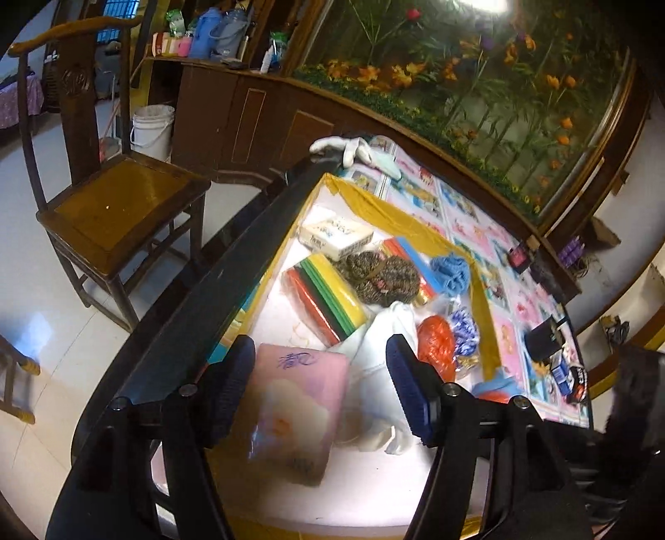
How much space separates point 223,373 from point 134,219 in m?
0.606

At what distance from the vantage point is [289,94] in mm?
1129

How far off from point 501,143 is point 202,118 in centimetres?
171.3

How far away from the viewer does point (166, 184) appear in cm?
60.8

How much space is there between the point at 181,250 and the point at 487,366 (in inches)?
41.82

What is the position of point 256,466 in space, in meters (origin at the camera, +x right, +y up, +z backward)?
(-0.028, -0.085, -0.086)

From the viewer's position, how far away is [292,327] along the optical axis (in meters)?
0.183

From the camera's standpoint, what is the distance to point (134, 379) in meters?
0.116

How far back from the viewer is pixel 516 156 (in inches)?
41.30

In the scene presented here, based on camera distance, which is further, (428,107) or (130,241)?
(428,107)

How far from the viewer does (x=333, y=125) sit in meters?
1.199

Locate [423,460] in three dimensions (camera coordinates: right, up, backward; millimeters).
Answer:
(80, -145, -147)

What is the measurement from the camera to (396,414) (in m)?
0.128

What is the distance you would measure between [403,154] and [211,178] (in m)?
1.247

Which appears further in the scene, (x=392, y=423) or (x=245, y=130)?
(x=245, y=130)

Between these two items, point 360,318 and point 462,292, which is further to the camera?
point 462,292

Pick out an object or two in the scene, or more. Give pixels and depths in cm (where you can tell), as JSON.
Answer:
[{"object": "white cloth", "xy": [382, 345]}, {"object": "white tissue box", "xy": [337, 237], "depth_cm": 22.5}, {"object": "blue cloth", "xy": [451, 274], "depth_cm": 27.2}, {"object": "pink tissue pack", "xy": [297, 416], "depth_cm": 10.0}, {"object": "dark pot", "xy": [545, 337]}, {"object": "wooden chair", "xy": [112, 208], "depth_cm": 48.4}]

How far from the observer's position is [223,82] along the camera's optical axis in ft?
3.299
